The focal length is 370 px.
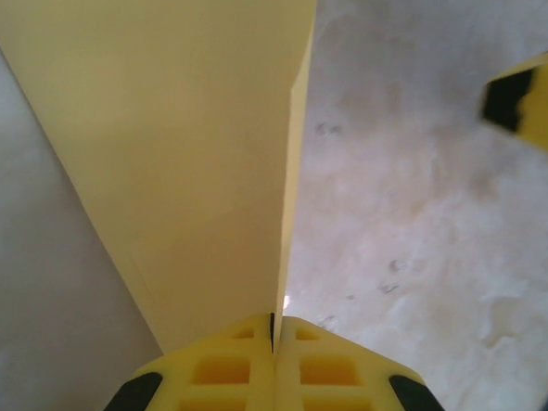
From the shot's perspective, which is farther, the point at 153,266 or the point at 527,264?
the point at 527,264

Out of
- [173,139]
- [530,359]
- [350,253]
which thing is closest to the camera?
[173,139]

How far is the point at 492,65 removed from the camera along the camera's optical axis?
8.85 inches

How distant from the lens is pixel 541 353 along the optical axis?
23.9 cm

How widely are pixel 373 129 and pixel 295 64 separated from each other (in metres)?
0.048

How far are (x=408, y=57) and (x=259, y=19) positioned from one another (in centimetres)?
8.6

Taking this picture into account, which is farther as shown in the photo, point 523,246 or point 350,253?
point 523,246

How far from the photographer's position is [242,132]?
12.7cm

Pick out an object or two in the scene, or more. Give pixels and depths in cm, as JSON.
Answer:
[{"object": "paper", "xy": [186, 144], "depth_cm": 11.8}]

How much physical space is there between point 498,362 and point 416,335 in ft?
0.256

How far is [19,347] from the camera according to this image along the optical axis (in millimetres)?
92

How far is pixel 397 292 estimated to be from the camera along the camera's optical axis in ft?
0.551

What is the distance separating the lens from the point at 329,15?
154mm

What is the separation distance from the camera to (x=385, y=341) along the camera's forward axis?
16.2cm

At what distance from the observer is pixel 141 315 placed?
0.355 ft

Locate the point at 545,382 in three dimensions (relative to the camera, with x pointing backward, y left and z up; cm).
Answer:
(-24.0, -18.0, -11.7)

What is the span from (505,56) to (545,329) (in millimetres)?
184

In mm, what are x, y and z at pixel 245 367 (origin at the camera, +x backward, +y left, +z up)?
(-71, 6, -32)
